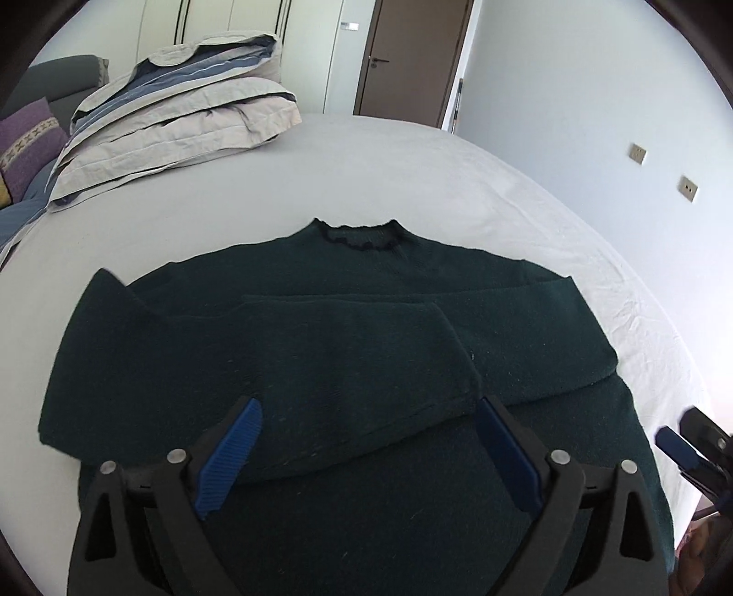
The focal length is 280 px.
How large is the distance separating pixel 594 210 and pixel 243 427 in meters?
1.695

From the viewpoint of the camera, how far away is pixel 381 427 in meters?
0.166

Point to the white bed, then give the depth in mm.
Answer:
(376,170), 502 mm

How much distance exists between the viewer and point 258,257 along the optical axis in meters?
0.256

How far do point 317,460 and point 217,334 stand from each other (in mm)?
115

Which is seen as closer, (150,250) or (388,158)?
(150,250)

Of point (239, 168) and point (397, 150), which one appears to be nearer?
point (239, 168)

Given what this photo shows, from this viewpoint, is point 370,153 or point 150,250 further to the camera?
point 370,153

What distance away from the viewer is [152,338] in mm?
172

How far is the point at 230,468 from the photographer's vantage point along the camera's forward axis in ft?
0.259

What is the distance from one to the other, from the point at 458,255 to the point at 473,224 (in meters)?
0.127

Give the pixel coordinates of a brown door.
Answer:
(412, 60)

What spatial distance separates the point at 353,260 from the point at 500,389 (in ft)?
0.590

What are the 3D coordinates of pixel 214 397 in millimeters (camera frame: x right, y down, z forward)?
(-96, 50, 157)

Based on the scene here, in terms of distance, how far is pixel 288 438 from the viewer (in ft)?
0.496

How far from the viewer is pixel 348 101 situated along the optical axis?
1980mm

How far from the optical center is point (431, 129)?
41.54 inches

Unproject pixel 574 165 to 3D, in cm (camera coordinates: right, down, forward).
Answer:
(117.8, -86.9, 111.6)

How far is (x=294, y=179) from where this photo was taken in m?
0.426

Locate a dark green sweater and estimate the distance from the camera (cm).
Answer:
[358,349], 20.4 cm
